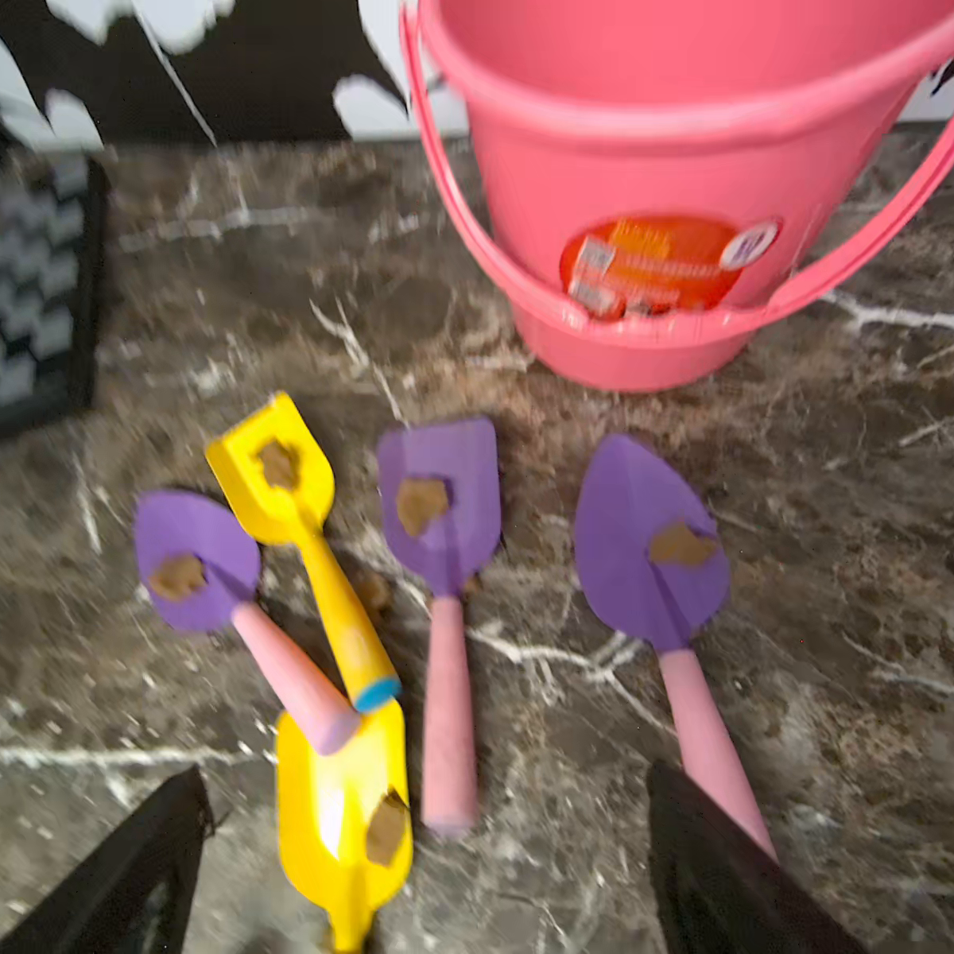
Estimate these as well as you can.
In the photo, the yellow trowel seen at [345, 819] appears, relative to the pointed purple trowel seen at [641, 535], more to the left.
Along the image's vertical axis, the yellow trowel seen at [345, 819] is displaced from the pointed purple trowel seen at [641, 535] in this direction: down.
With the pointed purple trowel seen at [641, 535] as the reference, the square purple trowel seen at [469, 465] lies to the left in the picture.
